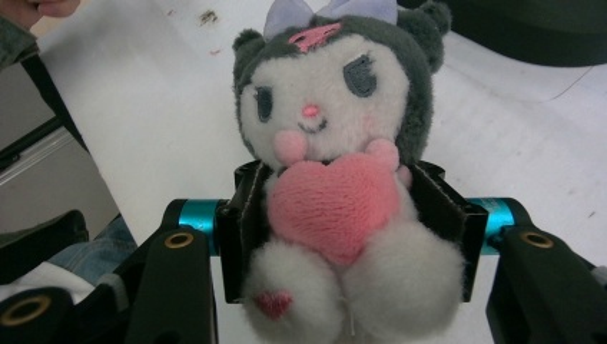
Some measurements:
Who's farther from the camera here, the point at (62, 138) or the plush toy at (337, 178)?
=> the point at (62, 138)
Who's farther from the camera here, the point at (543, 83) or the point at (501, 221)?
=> the point at (543, 83)
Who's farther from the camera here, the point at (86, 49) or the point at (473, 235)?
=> the point at (86, 49)
